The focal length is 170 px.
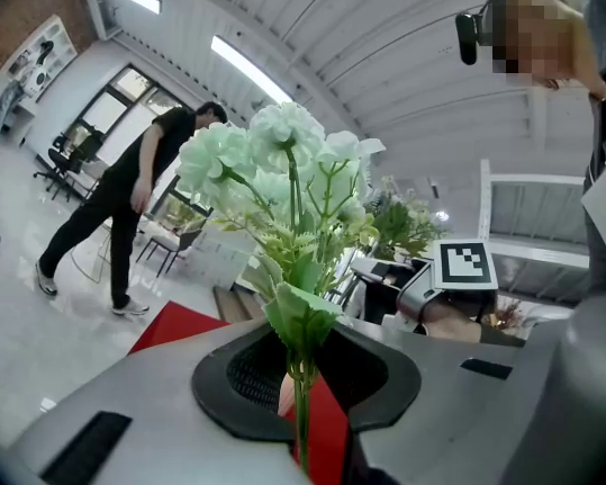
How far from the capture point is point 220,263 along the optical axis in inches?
100.29

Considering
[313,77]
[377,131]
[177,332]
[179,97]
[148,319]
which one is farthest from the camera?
[179,97]

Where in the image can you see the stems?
[301, 418]

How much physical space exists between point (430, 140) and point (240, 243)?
9.899 feet

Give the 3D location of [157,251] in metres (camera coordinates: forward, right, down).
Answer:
(2.313, -2.407, 0.183)

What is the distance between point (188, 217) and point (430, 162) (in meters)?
3.906

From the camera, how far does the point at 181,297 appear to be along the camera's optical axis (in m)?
1.721

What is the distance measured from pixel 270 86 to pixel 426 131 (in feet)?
5.930

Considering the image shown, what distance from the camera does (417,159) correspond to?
1820mm

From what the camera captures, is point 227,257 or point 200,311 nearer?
point 200,311

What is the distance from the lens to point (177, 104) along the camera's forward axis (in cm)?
211.1

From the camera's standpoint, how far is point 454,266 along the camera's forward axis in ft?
0.508

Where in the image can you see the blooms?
[282, 153]

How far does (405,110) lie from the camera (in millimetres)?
1358

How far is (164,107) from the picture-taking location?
2.005m

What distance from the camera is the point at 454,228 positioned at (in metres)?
4.254

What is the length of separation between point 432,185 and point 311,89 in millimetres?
4229

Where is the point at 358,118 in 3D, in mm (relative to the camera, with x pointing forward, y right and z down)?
(1767, 699, -1535)
